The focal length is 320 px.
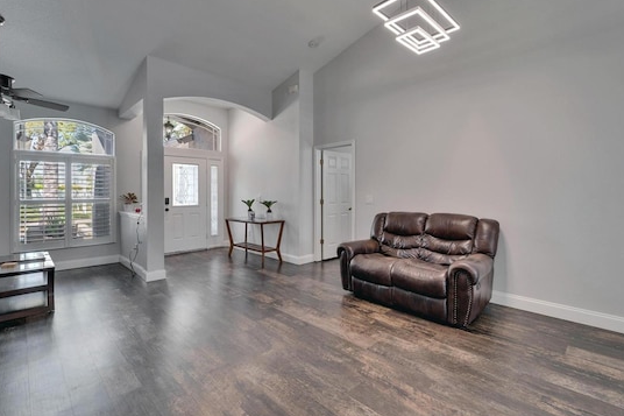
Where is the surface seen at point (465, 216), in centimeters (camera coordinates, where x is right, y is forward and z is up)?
(178, 363, -9)

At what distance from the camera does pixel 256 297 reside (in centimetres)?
384

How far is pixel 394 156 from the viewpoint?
14.6 ft

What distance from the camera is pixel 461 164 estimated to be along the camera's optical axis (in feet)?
12.3

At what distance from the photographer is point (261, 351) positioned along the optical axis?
2598 mm

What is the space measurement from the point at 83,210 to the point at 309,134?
4.02 metres

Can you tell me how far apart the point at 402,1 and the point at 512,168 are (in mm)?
2586

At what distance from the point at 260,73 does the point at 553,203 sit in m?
4.48

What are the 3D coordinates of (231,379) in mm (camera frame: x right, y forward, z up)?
(-544, 2234, -1155)

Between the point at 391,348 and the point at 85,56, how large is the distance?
4.93 m

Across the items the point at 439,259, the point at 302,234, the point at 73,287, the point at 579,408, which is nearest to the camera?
the point at 579,408

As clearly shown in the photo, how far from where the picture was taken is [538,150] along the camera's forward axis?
3220mm

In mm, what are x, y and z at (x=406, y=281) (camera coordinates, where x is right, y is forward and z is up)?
(967, 3224, -736)

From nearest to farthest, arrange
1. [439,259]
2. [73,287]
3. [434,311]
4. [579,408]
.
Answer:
[579,408]
[434,311]
[439,259]
[73,287]

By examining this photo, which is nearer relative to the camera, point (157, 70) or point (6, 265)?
point (6, 265)

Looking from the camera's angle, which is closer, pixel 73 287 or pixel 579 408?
pixel 579 408

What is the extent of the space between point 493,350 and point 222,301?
8.99 ft

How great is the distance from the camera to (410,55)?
13.7 feet

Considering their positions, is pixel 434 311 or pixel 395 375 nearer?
pixel 395 375

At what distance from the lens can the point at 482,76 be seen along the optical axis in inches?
140

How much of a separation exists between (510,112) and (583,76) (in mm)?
669

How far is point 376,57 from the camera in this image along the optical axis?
15.0 feet

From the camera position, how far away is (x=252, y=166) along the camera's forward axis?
6.52 m
